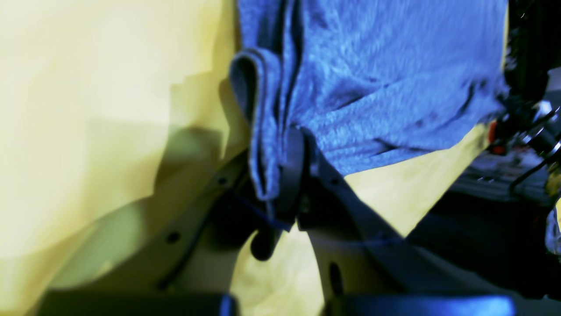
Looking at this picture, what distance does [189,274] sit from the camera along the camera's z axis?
57mm

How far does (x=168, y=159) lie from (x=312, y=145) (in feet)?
0.219

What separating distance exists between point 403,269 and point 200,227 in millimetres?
53

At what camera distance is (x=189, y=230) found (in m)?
0.065

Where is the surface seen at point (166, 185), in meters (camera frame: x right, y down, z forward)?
(-0.055, 0.012, 0.111)

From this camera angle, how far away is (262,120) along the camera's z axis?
95 mm

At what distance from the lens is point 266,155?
92 mm

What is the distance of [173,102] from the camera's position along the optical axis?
106 mm

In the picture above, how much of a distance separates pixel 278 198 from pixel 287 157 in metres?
0.017

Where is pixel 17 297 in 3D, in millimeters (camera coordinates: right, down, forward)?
(-102, 53, 88)

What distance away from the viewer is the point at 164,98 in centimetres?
10.4

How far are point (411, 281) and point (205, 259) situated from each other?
52 millimetres

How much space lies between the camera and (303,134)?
10.3cm

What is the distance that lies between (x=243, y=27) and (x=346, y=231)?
10.1cm

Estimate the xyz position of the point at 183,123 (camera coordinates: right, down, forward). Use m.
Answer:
(-0.047, -0.017, 0.111)

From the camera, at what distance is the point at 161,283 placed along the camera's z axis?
0.164ft

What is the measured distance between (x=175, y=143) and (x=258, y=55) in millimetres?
55

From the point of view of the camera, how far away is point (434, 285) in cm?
5.1
